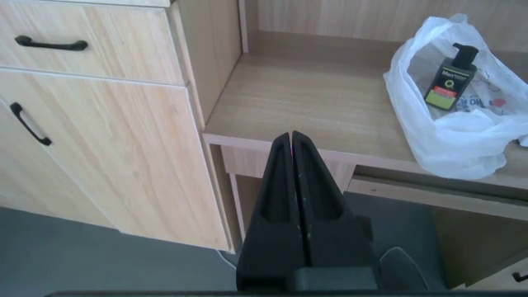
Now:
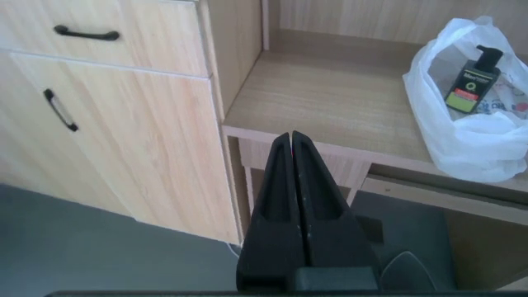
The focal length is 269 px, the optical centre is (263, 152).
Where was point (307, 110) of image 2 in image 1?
[289, 113]
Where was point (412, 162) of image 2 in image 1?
[395, 162]
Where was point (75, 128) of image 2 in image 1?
[48, 142]
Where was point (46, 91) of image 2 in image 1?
[13, 105]
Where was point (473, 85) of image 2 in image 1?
[451, 82]
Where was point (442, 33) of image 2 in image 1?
[420, 31]
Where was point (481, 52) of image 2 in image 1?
[457, 50]
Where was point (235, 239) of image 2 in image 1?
[224, 246]
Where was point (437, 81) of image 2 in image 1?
[417, 79]
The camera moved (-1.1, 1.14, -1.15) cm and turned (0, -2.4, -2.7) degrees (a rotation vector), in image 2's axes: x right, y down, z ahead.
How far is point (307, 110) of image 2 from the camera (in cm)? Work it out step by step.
Match in image 1: (289, 113)
Lens distortion: small
Without the rotation = (289, 113) rotated by (0, 2.4, 2.7) degrees = (302, 114)
Disparity in x = 302 − 307 = -5 px, too small to triangulate
Depth by eye ≈ 54.5 cm
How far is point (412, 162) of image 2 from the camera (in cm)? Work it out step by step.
Match in image 1: (395, 162)
Lens distortion: small
Without the rotation = (395, 162) rotated by (0, 2.4, 2.7) degrees = (409, 169)
Disparity in y = 169 − 162 = 7 px, too small to triangulate
Depth by eye ≈ 47.0 cm
